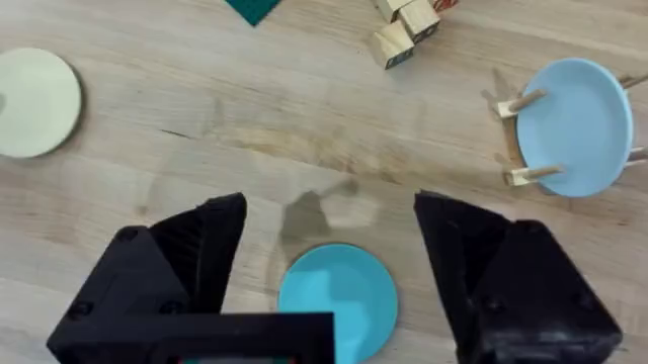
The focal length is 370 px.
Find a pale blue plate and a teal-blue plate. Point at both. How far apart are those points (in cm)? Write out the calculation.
Pale blue plate: pixel (572, 125), depth ≈ 30.3 cm
Teal-blue plate: pixel (336, 294), depth ≈ 36.0 cm
Difference in the image plane ≈ 24.8 cm
Depth difference = 36.0 - 30.3 = 5.7 cm
Total distance = sqrt(difference in the image plane^2 + depth difference^2) = sqrt(24.8^2 + 5.7^2) = 25.4 cm
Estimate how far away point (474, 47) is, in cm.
38.2
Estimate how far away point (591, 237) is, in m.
0.36
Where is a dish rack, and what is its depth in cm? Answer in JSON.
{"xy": [521, 101], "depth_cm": 33.7}
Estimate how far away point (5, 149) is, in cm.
38.0
